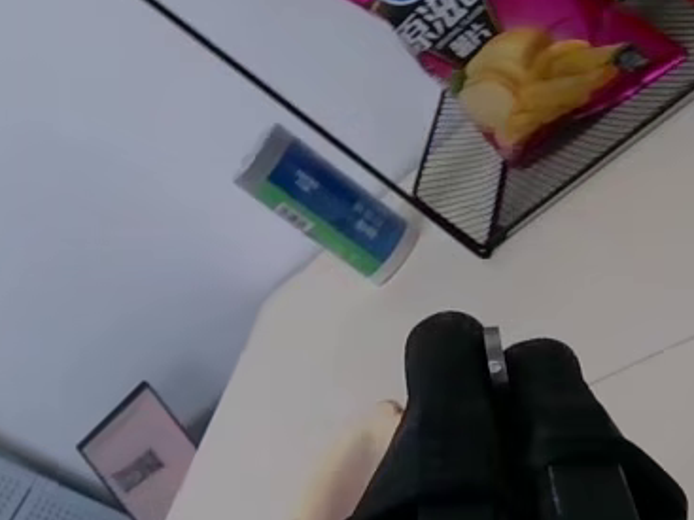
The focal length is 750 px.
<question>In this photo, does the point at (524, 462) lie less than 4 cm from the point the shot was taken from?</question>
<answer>No.</answer>
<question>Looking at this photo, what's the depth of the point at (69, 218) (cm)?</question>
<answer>Its depth is about 95 cm.</answer>
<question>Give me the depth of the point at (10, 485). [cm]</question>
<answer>Around 152 cm.</answer>
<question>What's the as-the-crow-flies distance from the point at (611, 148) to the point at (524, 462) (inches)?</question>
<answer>The distance is about 15 in.</answer>
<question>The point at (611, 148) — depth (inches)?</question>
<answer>Maybe 16 in.</answer>
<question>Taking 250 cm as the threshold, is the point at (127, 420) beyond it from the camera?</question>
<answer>No.</answer>
